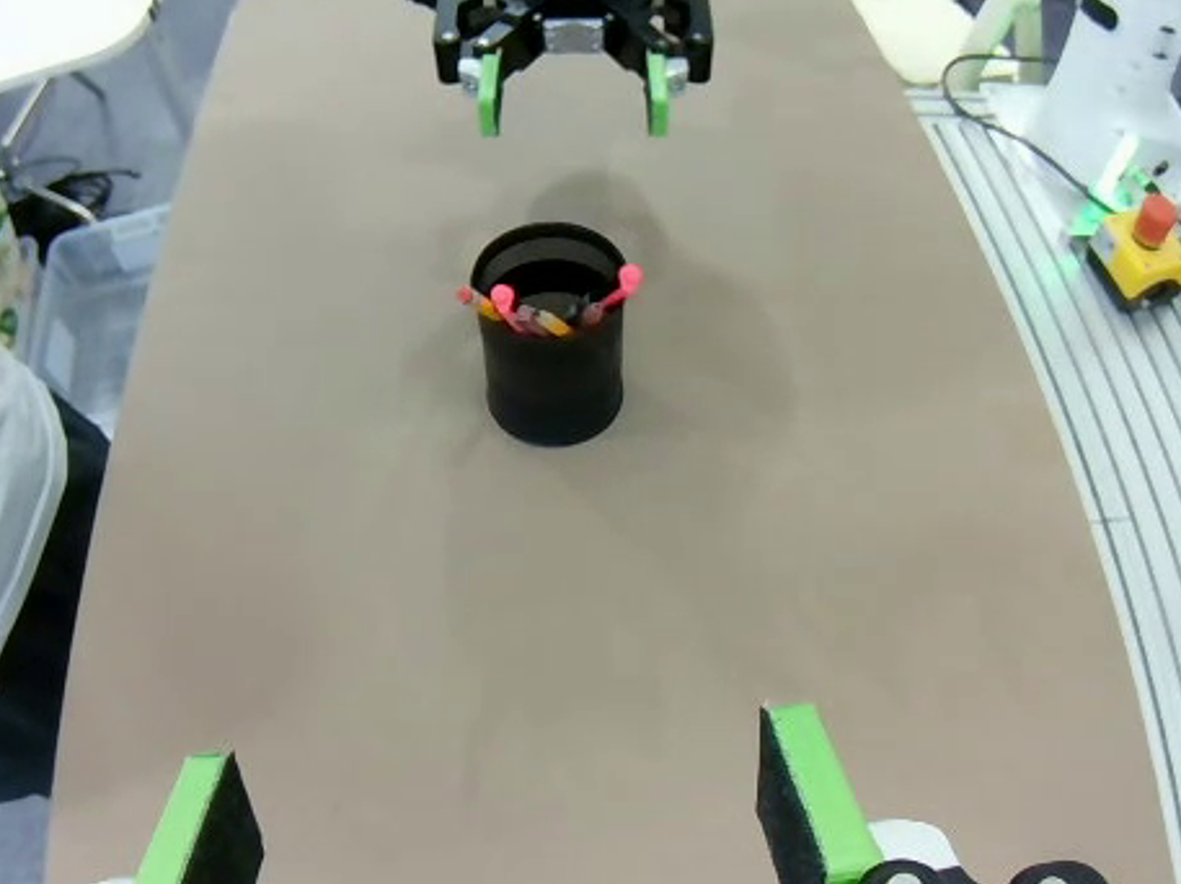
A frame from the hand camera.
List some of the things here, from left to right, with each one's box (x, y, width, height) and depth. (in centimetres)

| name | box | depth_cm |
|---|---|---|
| clear plastic bin | [26, 204, 142, 230] | 188.7 |
| black pencil cup | [470, 222, 155, 225] | 49.4 |

